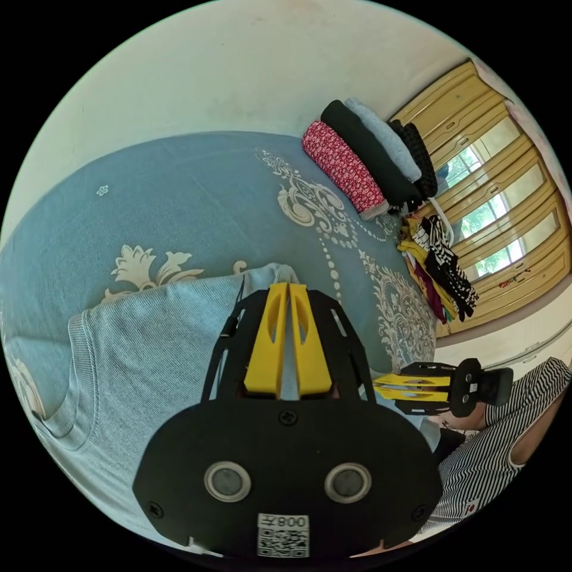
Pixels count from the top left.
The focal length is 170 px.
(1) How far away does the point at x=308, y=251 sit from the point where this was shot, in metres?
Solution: Approximately 0.343 m.
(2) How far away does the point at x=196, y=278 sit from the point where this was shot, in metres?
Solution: Approximately 0.219 m.
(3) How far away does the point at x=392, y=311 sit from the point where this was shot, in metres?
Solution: Approximately 0.430 m.
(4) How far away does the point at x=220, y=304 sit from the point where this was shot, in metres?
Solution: Approximately 0.214 m.
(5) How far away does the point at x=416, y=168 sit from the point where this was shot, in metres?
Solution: Approximately 0.367 m.
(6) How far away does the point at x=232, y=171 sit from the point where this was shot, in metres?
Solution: Approximately 0.326 m.
